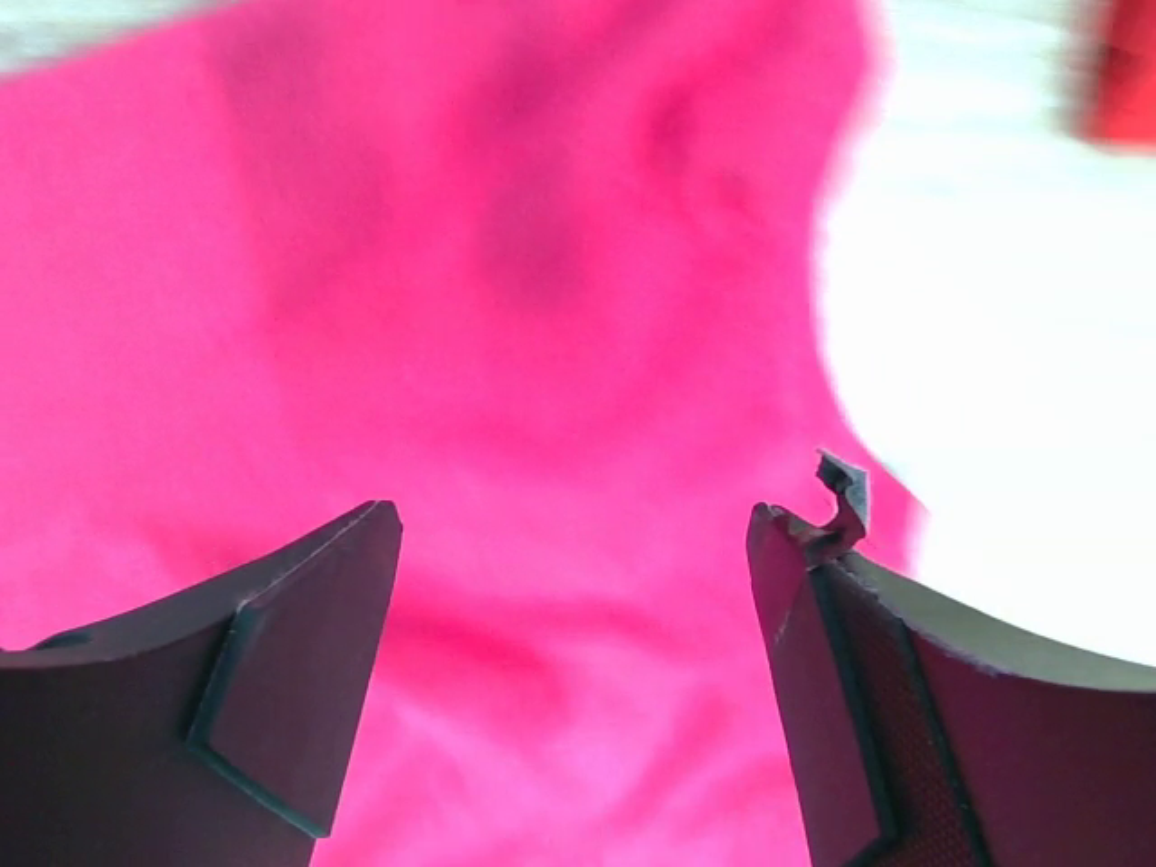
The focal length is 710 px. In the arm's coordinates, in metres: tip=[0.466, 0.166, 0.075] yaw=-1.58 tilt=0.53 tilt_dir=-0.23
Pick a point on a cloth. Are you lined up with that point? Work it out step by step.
Cloth: at (463, 262)
Spot straight below the gripper: (544, 422)
Error right in the picture ~ -0.021 m
Error up in the picture ~ 0.046 m
Picture right, in the arm's axes = (cos(yaw), sin(yaw)) = (cos(-1.58), sin(-1.58)) = (-0.009, -1.000)
Picture up, in the arm's axes = (-sin(yaw), cos(yaw)) = (1.000, -0.009)
Move = error right * picture right + error up * picture up = -0.021 * (-0.009, -1.000) + 0.046 * (1.000, -0.009) = (0.046, 0.021) m
Target = tip + move = (0.466, 0.166) + (0.046, 0.021) = (0.512, 0.187) m
Distance to move = sqrt(0.046**2 + 0.021**2) = 0.051 m
Lined up (within 0.02 m)? 0.051 >= 0.02, so no
